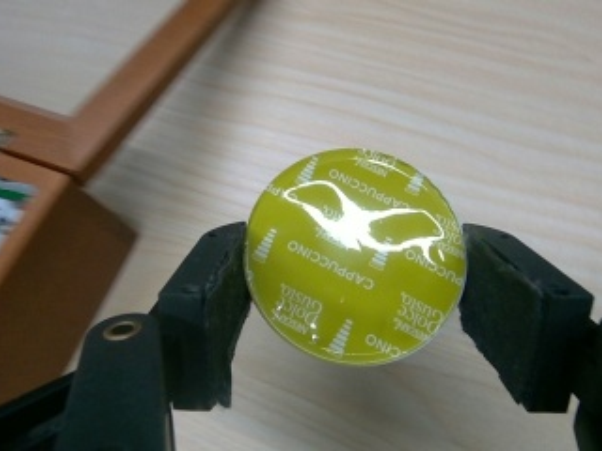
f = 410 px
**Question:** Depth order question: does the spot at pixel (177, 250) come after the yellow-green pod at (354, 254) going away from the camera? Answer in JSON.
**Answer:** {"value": true}

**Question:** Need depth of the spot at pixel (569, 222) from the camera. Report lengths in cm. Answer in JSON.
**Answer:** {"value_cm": 16.1}

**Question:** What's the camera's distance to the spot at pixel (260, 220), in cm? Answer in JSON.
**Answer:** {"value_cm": 8.9}

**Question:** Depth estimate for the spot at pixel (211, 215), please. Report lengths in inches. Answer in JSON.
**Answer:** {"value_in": 7.0}

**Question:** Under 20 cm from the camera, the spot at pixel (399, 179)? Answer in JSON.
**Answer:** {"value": true}

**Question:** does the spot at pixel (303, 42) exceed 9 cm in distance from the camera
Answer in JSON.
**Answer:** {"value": true}

